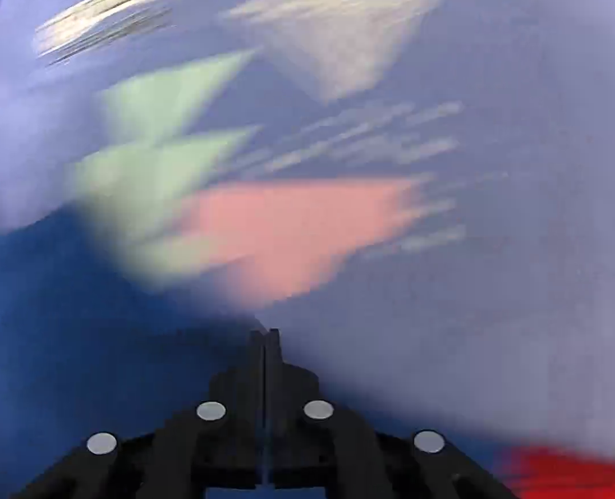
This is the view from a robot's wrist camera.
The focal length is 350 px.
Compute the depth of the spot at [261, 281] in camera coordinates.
13.9 cm
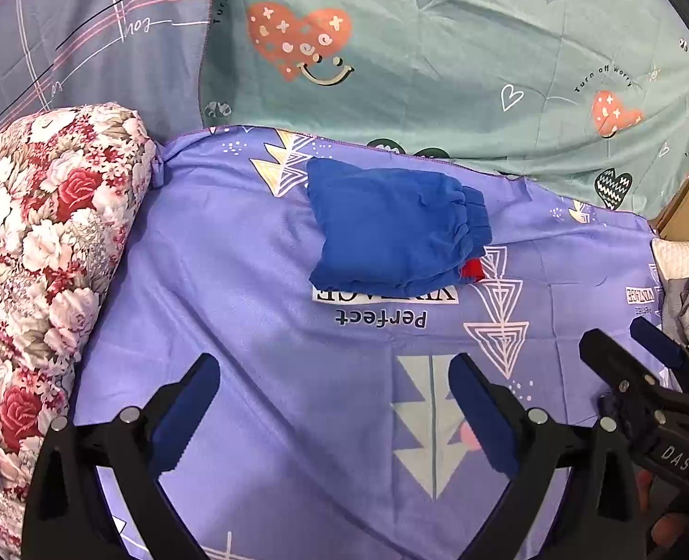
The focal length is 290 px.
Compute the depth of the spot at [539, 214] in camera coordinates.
39.6 cm
